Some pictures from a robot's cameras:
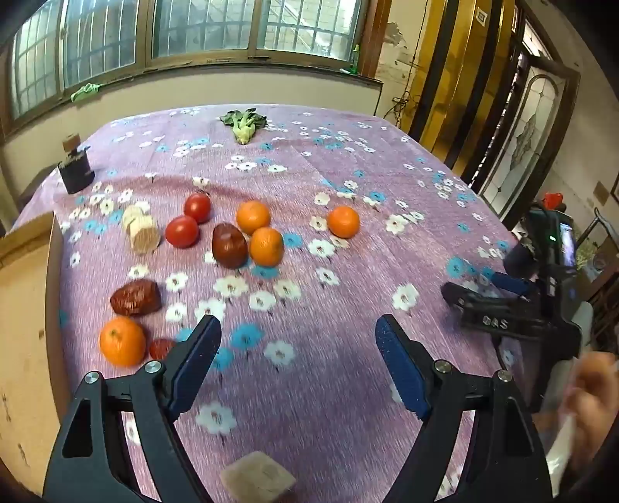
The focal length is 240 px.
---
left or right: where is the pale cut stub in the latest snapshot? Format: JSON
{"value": "left"}
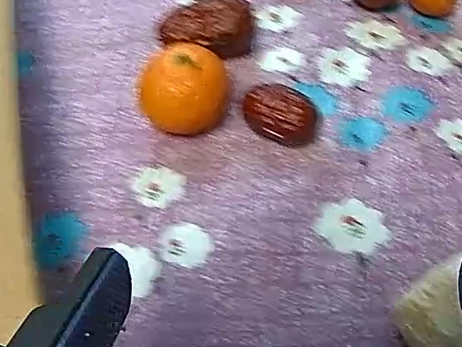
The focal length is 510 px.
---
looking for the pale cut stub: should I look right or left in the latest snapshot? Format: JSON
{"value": "right"}
